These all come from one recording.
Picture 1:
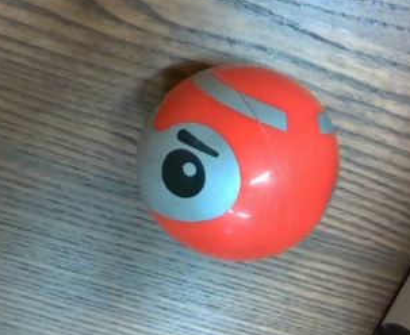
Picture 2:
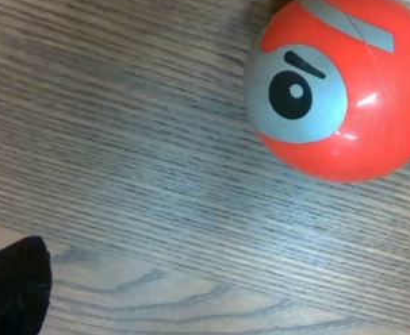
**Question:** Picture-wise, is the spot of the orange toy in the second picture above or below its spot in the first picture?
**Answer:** above

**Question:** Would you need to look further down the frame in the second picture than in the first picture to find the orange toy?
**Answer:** no

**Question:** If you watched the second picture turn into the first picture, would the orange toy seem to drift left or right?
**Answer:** left

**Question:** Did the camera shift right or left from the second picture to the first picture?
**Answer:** right

